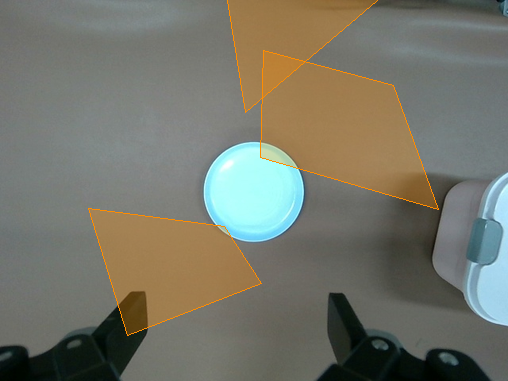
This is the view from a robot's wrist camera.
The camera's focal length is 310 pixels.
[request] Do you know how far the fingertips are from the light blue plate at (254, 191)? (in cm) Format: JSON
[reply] {"result_cm": 42.6}
